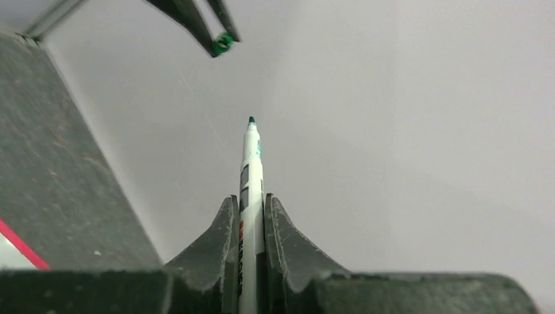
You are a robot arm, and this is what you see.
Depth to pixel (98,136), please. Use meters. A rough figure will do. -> ~0.76 m.
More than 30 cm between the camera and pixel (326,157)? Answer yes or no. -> Yes.
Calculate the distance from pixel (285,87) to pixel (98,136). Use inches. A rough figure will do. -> ~17 in.
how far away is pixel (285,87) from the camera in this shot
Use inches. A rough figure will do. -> ~28 in.
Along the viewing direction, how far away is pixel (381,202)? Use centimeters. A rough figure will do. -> ~67 cm.
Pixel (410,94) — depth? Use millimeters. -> ~654 mm.
